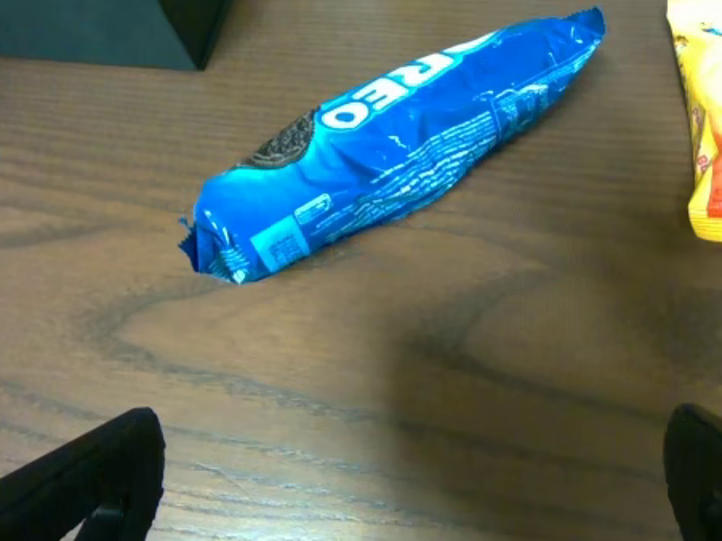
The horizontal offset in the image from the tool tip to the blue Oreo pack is 1.3 cm to the left.
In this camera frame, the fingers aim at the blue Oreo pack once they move up.
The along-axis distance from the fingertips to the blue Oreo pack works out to 11.9 cm.
